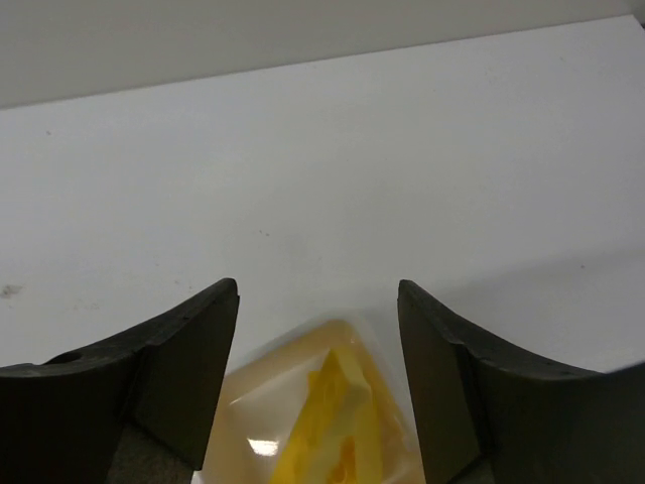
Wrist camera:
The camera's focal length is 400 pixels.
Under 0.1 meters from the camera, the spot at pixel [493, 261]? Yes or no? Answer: no
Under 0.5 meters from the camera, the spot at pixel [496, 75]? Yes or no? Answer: yes
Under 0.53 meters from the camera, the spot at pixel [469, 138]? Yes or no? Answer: yes
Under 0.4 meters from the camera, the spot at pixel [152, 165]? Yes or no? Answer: yes
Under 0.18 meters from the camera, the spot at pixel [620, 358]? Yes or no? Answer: no
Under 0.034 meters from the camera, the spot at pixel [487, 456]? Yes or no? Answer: no
